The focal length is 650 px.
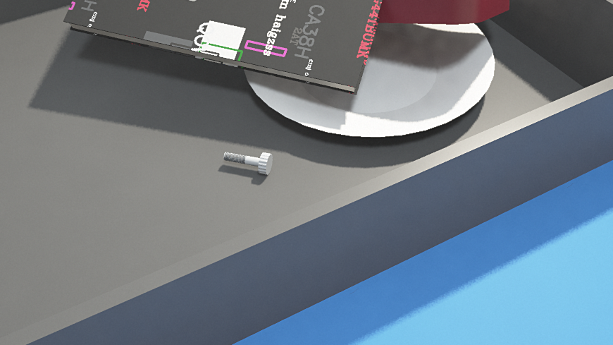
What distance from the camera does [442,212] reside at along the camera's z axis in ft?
1.237

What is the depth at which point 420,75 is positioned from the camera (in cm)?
50.7

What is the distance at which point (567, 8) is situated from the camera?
48.4 centimetres

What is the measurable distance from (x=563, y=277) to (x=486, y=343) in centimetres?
6.8

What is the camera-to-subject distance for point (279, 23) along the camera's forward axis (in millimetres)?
458

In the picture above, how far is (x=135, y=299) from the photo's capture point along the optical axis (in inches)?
11.45

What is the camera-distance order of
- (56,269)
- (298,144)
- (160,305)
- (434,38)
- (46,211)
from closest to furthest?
(160,305) → (56,269) → (46,211) → (298,144) → (434,38)

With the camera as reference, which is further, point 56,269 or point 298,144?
point 298,144

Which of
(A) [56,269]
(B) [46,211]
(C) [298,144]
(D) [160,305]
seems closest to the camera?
(D) [160,305]

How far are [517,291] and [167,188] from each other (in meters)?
0.230

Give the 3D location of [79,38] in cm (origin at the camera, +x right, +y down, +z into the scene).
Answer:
(-19.5, -11.5, 56.1)

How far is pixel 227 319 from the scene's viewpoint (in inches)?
13.28

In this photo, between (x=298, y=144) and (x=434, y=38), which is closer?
(x=298, y=144)

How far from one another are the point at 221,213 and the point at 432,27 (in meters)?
0.249

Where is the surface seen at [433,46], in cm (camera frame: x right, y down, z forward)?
(10.4, -10.2, 52.9)

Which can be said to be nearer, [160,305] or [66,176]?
[160,305]

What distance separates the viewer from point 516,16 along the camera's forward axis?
536 mm

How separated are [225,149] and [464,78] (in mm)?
187

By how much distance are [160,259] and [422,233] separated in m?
0.158

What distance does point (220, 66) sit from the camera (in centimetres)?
52.8

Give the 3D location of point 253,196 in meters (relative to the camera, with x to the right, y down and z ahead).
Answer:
(-0.035, 0.016, 0.428)

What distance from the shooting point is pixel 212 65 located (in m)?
0.529

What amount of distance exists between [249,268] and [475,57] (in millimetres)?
279
